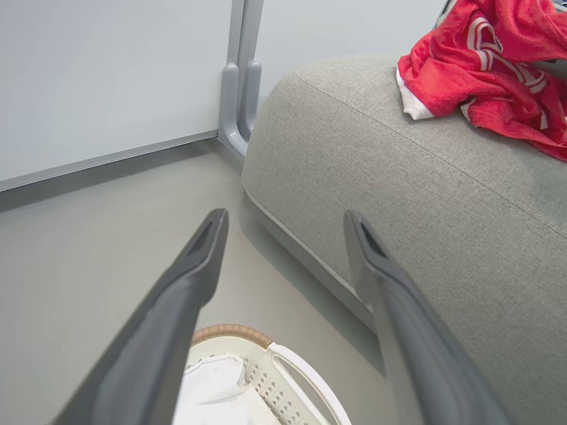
### Could you figure out which of the clothing at (489, 65) and the grey post at (241, 77) is farther away?
The grey post

### Could you estimate how far the seat at (430, 206) is from the camera?
0.300 m

### Let me know the depth of the basket at (277, 366).
0.296 m

### What's the additional depth of the spot at (85, 146) compared with the spot at (386, 179)?
0.184 m

### What's the distance to the spot at (339, 37) from the camera position?
0.805 m

### Work out which of the spot at (417, 264) and the spot at (561, 262) is closer to the camera.
The spot at (561, 262)

